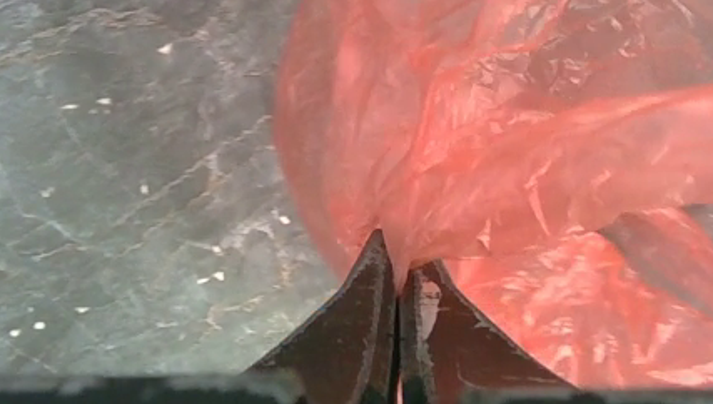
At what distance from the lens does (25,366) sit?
9.87 inches

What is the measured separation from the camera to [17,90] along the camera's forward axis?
0.23m

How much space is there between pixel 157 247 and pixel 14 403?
23.2 cm

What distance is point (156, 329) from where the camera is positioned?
0.27 m

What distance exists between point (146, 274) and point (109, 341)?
26 millimetres

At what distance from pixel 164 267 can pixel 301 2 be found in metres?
0.11

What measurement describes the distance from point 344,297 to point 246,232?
0.17m

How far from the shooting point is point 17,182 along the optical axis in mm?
236

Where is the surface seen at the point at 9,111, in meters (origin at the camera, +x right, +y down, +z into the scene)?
(-0.107, -0.029, 0.230)

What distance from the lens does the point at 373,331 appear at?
0.09 metres

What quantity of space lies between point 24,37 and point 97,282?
84 mm

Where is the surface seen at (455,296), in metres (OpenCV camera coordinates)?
(0.014, 0.013, 0.104)

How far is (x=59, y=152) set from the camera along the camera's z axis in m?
0.24

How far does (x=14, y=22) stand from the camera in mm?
225

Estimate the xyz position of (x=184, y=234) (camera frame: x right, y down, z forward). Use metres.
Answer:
(-0.061, 0.011, 0.264)

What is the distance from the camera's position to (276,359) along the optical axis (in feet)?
0.28

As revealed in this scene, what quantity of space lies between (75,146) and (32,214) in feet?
0.08

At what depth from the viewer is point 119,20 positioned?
23.7 centimetres
